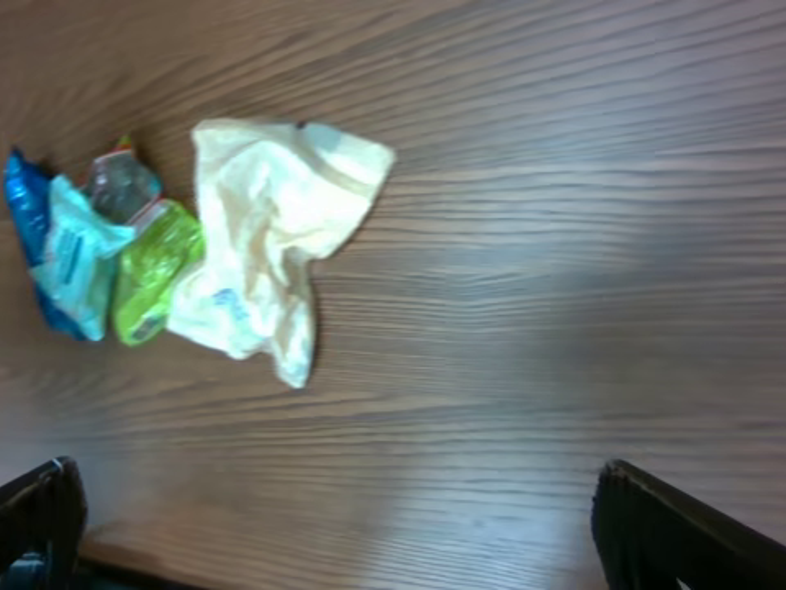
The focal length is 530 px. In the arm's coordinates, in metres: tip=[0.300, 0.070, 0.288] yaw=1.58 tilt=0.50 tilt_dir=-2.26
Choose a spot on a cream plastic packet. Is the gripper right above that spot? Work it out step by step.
Cream plastic packet: pixel (287, 177)
Going straight down, the gripper lands at: (507, 297)
Offset right in the picture: about -0.156 m
Offset up in the picture: about 0.084 m
Picture right, in the arm's axes = (cos(yaw), sin(yaw)) = (cos(1.58), sin(1.58)) = (-0.009, 1.000)
Picture up, in the arm's axes = (-sin(yaw), cos(yaw)) = (-1.000, -0.009)
Move = offset right * picture right + offset up * picture up = -0.156 * (-0.009, 1.000) + 0.084 * (-1.000, -0.009) = (-0.083, -0.157) m
Target = tip + move = (0.300, 0.070) + (-0.083, -0.157) = (0.217, -0.087) m
Length of the move = sqrt((-0.083)^2 + (-0.157)^2) = 0.178 m
Lined up (within 0.02 m)? 0.178 >= 0.02, so no
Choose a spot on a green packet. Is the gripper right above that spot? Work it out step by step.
Green packet: pixel (167, 246)
Going straight down, the gripper lands at: (507, 297)
Offset right in the picture: about -0.278 m
Offset up in the picture: about 0.032 m
Picture right, in the arm's axes = (cos(yaw), sin(yaw)) = (cos(1.58), sin(1.58)) = (-0.009, 1.000)
Picture up, in the arm's axes = (-sin(yaw), cos(yaw)) = (-1.000, -0.009)
Move = offset right * picture right + offset up * picture up = -0.278 * (-0.009, 1.000) + 0.032 * (-1.000, -0.009) = (-0.029, -0.278) m
Target = tip + move = (0.300, 0.070) + (-0.029, -0.278) = (0.271, -0.208) m
Length of the move = sqrt((-0.029)^2 + (-0.278)^2) = 0.280 m
Lined up (within 0.02 m)? 0.280 >= 0.02, so no
